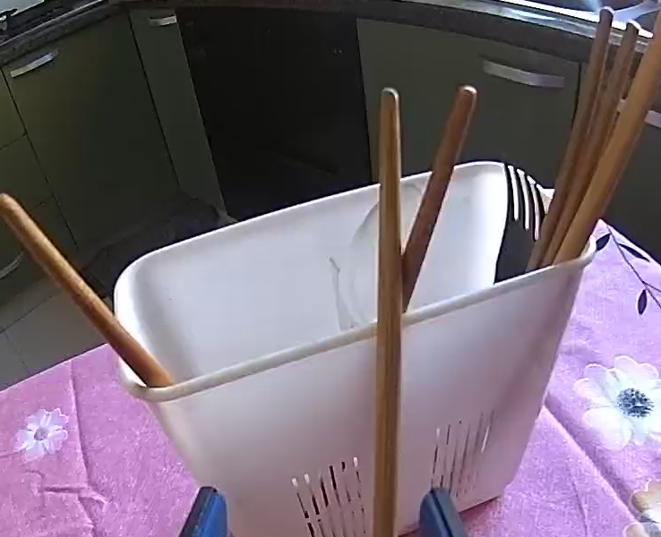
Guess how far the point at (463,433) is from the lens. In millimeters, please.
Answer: 193 mm
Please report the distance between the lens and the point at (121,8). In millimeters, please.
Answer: 1397 mm
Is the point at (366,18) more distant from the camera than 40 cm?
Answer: Yes
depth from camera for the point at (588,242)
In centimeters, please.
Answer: 16.0 cm
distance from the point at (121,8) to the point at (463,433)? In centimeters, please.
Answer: 160.1 cm
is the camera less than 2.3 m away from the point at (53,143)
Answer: Yes
